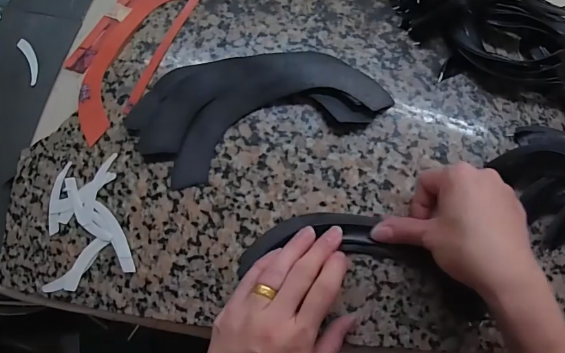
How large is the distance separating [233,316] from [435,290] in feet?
0.563

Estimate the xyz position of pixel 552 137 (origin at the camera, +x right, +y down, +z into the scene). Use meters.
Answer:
(0.250, -0.045, 0.340)

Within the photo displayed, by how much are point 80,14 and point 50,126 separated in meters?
0.134

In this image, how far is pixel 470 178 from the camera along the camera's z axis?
277mm

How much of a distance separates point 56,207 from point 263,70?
0.741 feet

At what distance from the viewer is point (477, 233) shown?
253mm

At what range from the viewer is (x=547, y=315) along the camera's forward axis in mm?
231

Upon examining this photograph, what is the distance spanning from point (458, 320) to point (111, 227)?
314 millimetres

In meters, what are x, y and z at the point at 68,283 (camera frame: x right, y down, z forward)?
(-0.196, 0.087, 0.339)

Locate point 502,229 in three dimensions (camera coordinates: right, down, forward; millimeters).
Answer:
(147, 33, 257)

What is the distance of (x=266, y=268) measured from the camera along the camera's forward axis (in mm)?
317

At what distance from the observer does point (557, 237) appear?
0.339 metres

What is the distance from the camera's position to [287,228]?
1.133 ft

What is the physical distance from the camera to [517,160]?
13.38 inches

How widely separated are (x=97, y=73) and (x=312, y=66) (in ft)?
0.707

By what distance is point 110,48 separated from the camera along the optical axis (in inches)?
15.74

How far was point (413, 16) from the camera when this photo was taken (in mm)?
386
